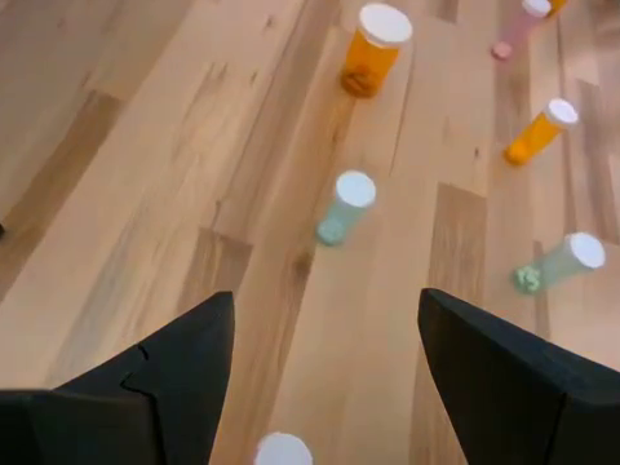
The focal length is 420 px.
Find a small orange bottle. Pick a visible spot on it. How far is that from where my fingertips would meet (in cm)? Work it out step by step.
Where the fingertips would meet: pixel (327, 309), depth ~ 11.0 cm
Small orange bottle: pixel (385, 27), depth ~ 33.4 cm
Forward = object depth - fingertip depth = 33.4 - 11.0 = 22.4 cm
Right of the fingertips ~ 6.8 cm
Down from the fingertips ~ -18.7 cm
Distance = sqrt(forward**2 + right**2 + down**2) = sqrt(22.4**2 + 6.8**2 + (-18.7)**2) = 30.0 cm
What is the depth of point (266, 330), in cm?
27.7
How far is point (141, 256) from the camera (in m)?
0.28
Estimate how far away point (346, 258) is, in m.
0.31
